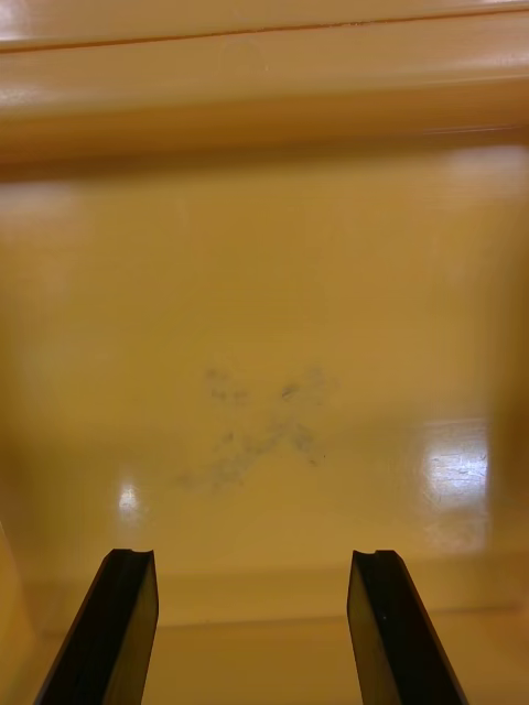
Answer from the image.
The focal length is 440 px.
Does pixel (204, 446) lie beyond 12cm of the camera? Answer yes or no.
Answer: Yes
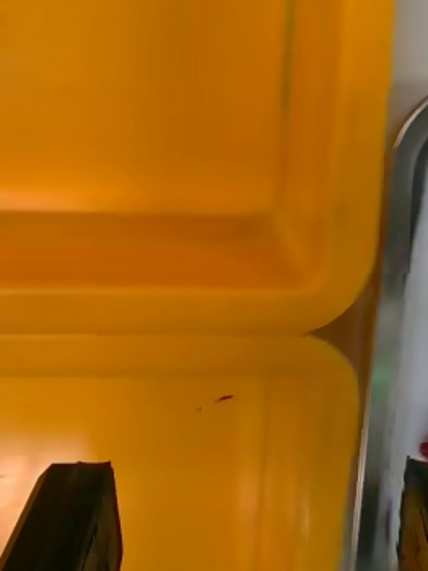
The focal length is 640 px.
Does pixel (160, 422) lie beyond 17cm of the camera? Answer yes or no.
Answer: Yes
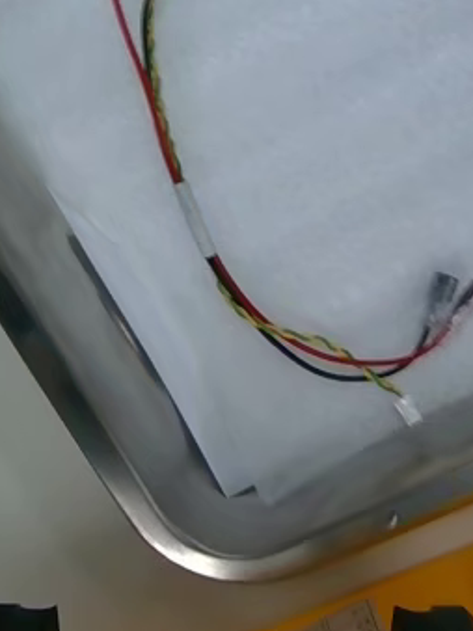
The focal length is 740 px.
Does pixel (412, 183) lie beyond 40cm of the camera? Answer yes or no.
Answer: No
